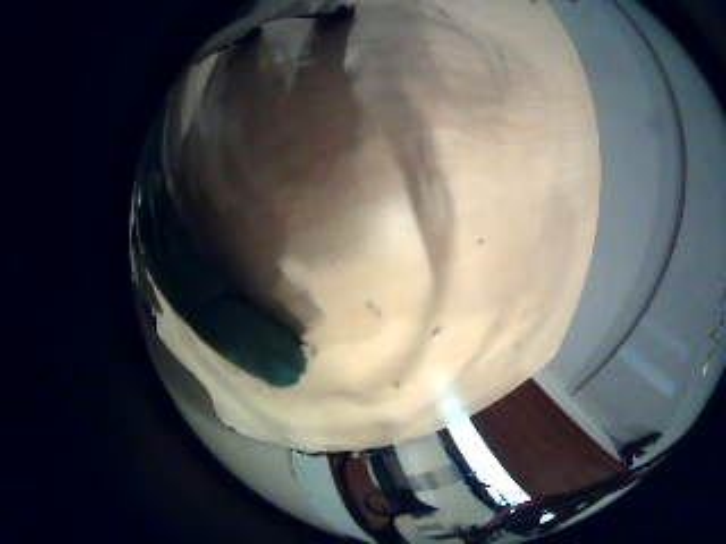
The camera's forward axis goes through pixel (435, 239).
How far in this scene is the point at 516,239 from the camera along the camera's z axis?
90 millimetres

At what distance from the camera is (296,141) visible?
0.127 feet

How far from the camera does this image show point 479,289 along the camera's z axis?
0.300ft

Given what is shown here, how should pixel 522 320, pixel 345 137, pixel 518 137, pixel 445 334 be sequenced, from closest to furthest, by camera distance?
pixel 345 137, pixel 518 137, pixel 445 334, pixel 522 320

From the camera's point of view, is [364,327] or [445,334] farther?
[445,334]

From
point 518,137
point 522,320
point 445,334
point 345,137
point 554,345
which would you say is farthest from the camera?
point 554,345

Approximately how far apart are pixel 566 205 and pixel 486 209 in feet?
0.248

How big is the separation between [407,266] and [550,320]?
7.24 inches

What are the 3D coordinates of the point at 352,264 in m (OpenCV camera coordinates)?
(-0.032, 0.009, 0.061)

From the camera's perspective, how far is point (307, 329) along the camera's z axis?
6.0 centimetres

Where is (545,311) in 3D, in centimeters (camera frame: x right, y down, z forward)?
(10.8, 7.1, 14.1)

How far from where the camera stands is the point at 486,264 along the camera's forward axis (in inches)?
3.43

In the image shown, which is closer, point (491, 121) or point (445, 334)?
point (491, 121)

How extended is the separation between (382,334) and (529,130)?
5.08 inches

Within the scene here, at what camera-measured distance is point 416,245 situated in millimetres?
69

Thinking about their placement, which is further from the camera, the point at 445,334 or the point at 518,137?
the point at 445,334

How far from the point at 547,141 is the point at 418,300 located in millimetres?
113

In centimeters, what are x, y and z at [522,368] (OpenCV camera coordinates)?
(12.2, 18.2, 18.6)

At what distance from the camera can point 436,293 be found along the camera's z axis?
8.1cm

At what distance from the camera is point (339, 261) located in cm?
5.8

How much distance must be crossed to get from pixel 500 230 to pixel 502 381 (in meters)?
0.222

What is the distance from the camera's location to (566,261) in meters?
0.127
